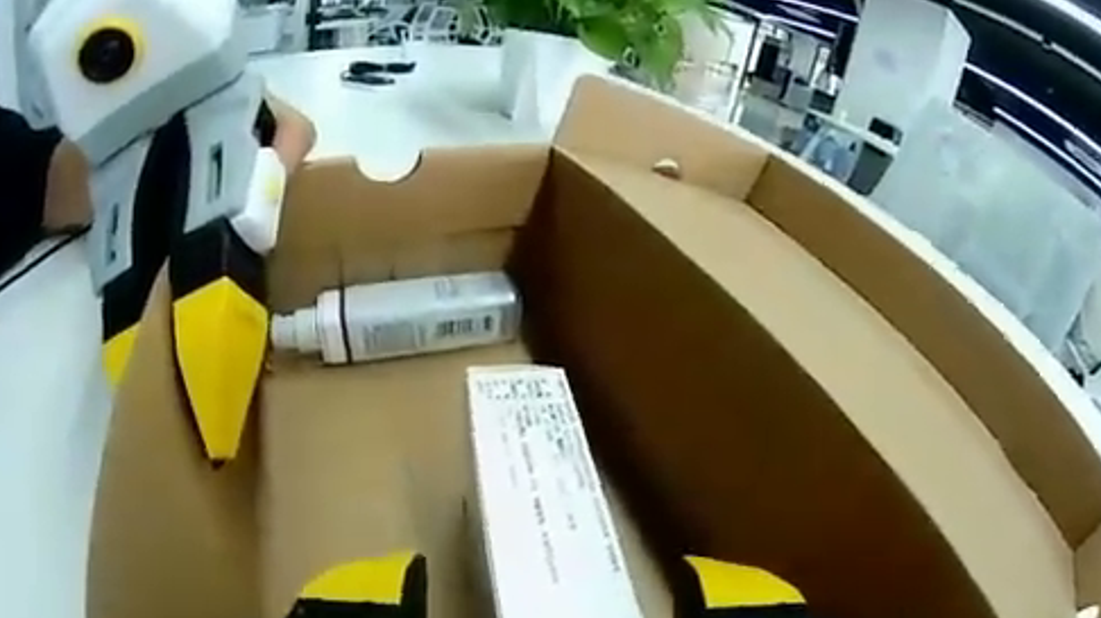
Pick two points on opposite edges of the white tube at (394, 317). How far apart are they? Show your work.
Real size ≈ 3.4 cm
Edges: (391, 281), (399, 355)
Size in pixels = √((399 − 391)² + (355 − 281)²) = 74 px
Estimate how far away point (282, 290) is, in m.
0.194
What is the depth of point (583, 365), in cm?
20.3
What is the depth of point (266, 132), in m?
0.138
